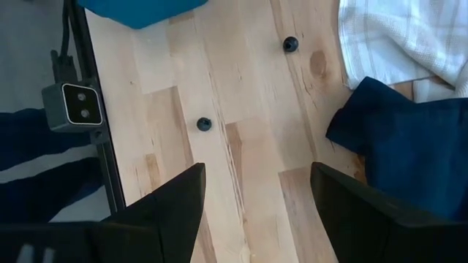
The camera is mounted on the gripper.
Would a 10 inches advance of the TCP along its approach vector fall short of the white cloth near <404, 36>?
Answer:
no
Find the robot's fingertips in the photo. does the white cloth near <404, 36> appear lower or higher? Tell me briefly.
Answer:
In the photo, the white cloth near <404, 36> appears higher than the robot's fingertips.
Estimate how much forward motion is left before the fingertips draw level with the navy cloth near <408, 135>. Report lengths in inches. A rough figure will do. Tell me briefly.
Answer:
Roughly 3 inches ahead of the tips.
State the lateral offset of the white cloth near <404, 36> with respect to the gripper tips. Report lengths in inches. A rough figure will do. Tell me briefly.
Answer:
Roughly 6 inches to the right.
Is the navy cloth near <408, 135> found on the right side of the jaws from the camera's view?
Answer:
yes
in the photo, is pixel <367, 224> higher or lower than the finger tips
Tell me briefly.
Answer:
Pixel <367, 224> is lower in the photo.
